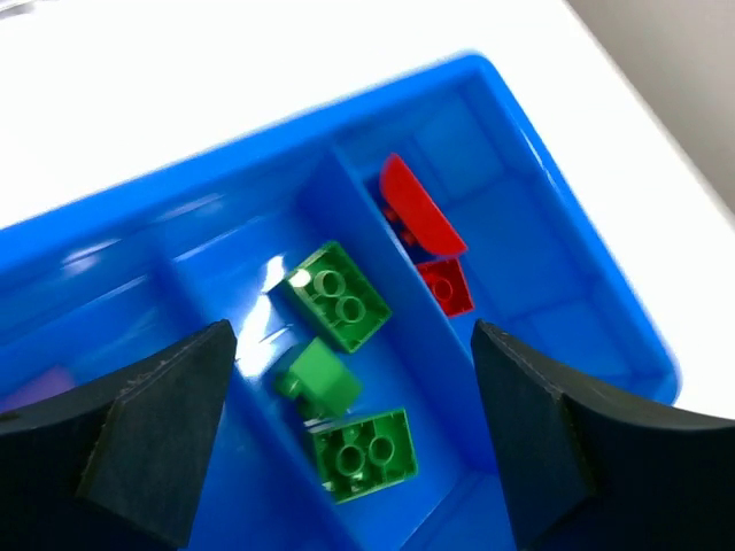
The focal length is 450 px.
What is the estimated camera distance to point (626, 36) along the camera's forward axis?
458 millimetres

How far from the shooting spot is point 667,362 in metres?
0.22

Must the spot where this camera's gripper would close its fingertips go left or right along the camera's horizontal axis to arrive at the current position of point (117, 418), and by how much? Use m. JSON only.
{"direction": "left", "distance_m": 0.040}

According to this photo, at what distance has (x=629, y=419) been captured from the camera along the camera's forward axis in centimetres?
6.6

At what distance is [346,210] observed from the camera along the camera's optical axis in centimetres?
21.3

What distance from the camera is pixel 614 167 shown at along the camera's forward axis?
1.282 feet

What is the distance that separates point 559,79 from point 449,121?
207mm

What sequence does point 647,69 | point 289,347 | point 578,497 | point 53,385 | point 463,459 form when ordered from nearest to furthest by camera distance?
1. point 578,497
2. point 53,385
3. point 289,347
4. point 463,459
5. point 647,69

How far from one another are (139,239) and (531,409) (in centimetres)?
13.5

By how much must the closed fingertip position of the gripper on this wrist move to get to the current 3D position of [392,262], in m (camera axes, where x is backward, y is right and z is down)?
(-0.057, 0.016, -0.025)

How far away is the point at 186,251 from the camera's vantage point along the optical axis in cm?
21.1

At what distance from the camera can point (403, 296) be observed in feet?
0.70

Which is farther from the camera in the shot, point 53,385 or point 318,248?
point 318,248

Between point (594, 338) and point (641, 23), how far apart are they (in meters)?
0.38

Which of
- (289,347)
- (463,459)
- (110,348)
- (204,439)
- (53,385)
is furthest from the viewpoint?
(463,459)

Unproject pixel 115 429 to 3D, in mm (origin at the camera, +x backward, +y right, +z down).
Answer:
(-81, -47, 28)

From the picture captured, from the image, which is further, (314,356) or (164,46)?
(164,46)

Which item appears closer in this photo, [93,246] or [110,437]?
[110,437]

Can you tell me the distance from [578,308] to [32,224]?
238 mm

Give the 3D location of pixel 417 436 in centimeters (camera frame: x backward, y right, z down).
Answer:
(-24.1, 2.4, 8.7)

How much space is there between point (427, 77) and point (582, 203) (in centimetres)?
21.8

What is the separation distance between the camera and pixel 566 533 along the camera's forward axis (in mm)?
82

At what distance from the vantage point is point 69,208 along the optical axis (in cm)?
12.4

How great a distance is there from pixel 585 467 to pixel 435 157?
0.21 meters

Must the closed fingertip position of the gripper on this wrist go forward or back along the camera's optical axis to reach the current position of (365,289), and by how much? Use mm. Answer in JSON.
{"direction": "forward", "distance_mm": 74}

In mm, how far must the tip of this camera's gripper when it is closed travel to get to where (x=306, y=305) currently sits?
69

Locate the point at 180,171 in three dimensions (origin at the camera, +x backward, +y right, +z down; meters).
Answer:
(-0.140, -0.060, -0.033)
